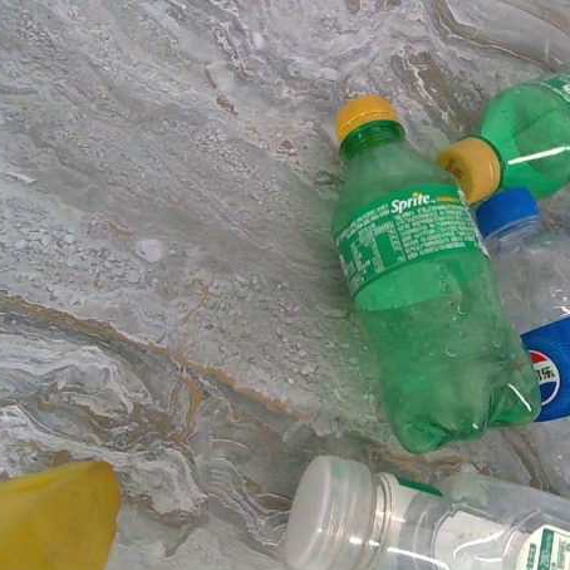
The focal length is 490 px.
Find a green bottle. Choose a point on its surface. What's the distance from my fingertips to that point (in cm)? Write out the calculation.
Where the fingertips would meet: at (362, 487), depth ~ 9.3 cm
Green bottle: at (458, 377), depth ~ 17.6 cm
Forward = object depth - fingertip depth = 17.6 - 9.3 = 8.3 cm
Right of the fingertips ~ 3.6 cm
Down from the fingertips ~ -0.8 cm
Straight-line distance = sqrt(forward**2 + right**2 + down**2) = sqrt(8.3**2 + 3.6**2 + (-0.8)**2) = 9.1 cm
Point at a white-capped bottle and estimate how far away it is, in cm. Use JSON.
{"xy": [476, 539], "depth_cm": 17.5}
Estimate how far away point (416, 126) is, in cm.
28.0
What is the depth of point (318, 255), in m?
0.233
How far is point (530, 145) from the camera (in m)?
0.243
